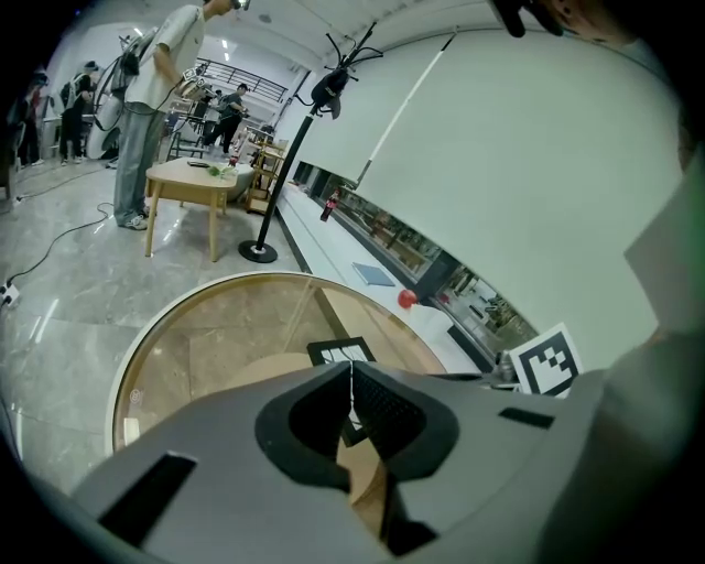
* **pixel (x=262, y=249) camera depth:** 119 cm
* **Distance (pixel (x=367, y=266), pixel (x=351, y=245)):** 26 cm
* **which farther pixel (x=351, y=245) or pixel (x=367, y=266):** pixel (x=351, y=245)
